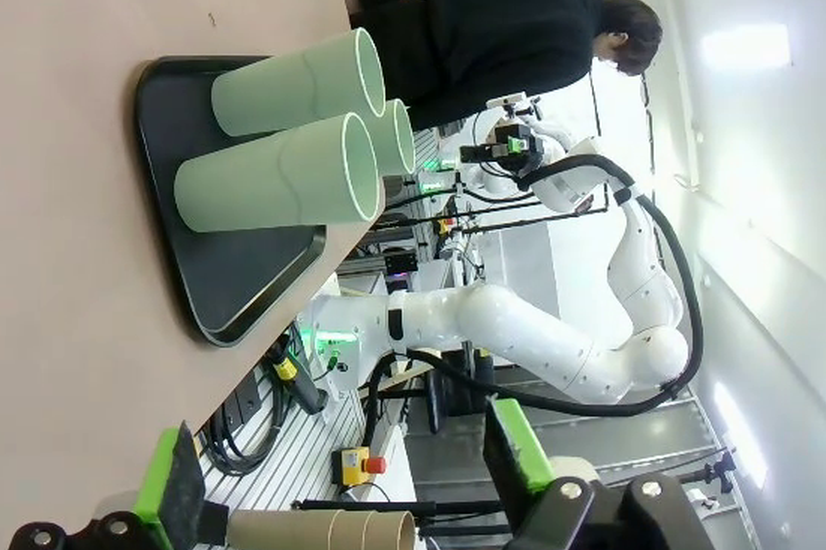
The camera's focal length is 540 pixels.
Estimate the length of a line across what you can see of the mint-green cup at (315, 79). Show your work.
Real size ~ 16.9 cm
Opposite edges: (212, 95), (381, 70)
Size in pixels = sqrt((381 - 212)**2 + (95 - 70)**2) = 171 px
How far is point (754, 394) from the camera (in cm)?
262.6
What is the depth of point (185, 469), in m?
0.109
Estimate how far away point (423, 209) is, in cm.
254.2
